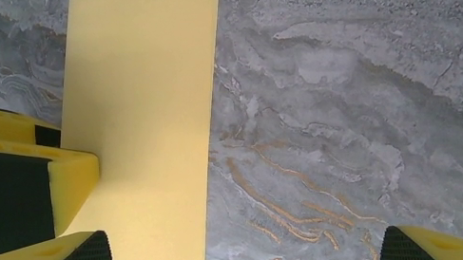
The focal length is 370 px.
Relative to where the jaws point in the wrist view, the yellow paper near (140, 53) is 1.2cm up.
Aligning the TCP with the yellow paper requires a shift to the left.
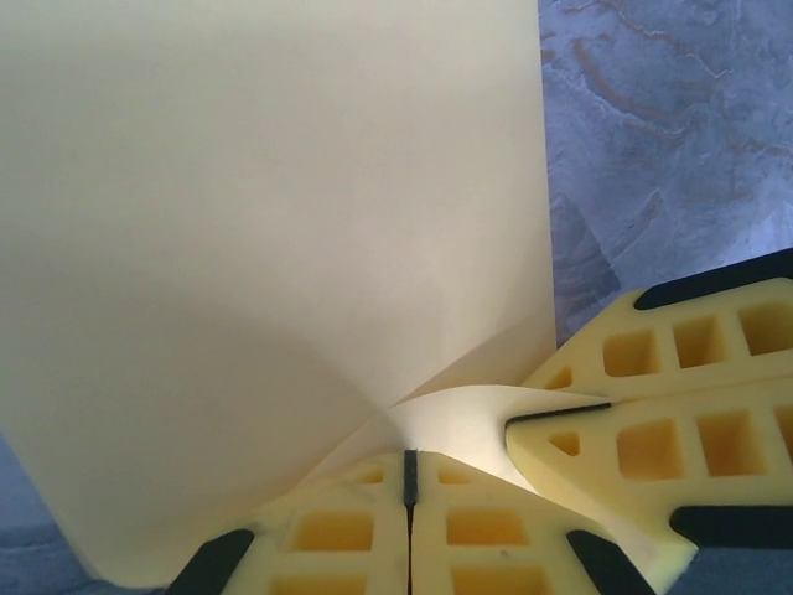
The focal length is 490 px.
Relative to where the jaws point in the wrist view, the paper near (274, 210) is 5.3cm up.
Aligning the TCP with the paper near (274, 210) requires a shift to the left.
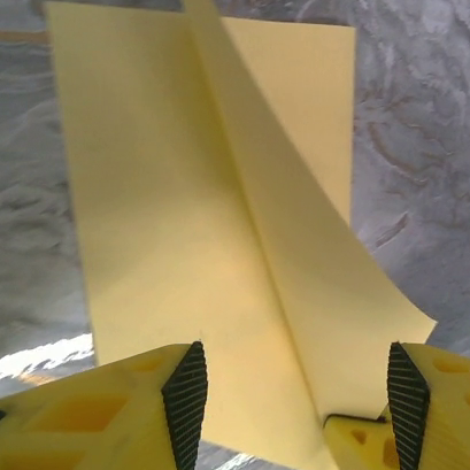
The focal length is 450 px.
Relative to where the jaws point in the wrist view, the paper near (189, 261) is 0.1cm up.
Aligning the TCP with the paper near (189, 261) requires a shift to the left.
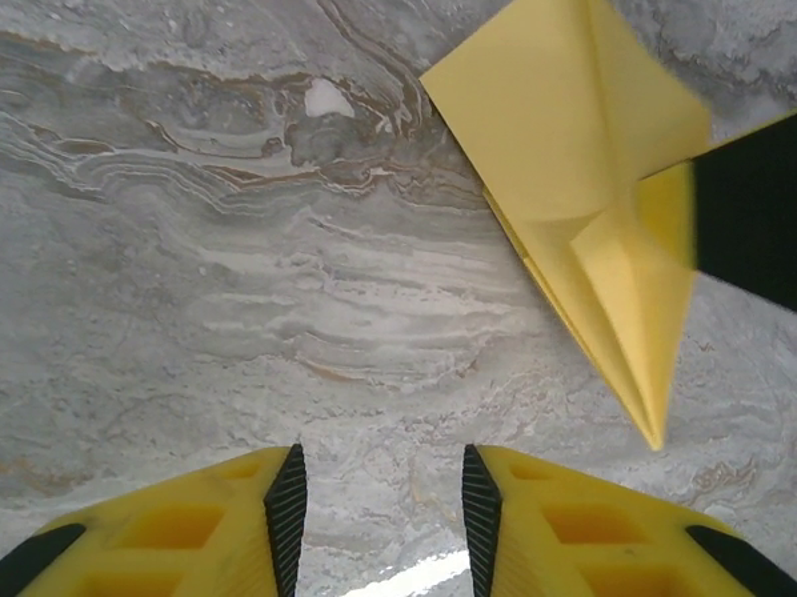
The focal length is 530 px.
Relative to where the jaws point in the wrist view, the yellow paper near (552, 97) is 4.6cm up.
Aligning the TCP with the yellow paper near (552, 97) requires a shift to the right.
